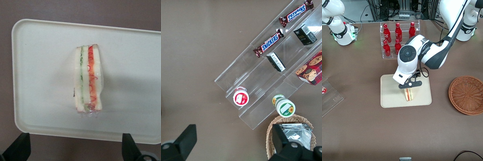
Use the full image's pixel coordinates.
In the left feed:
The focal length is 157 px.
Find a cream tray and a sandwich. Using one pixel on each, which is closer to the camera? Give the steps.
Cream tray: at (140, 87), depth: about 35.8 cm
Sandwich: at (89, 79), depth: about 31.3 cm
Compare the depths: 31.3 < 35.8
Answer: sandwich
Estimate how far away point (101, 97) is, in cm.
36.6
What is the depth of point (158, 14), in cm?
31.8
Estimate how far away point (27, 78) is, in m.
0.358
